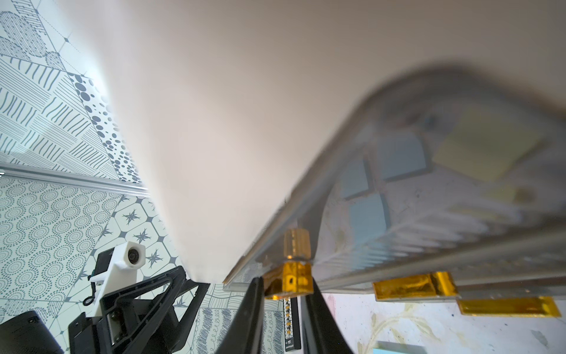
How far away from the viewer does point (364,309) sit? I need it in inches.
12.2 in
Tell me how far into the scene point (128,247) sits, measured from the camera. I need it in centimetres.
26.1 cm
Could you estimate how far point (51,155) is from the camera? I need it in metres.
0.591 m
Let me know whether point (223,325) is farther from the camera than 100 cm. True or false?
false
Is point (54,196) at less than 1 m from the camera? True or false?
true
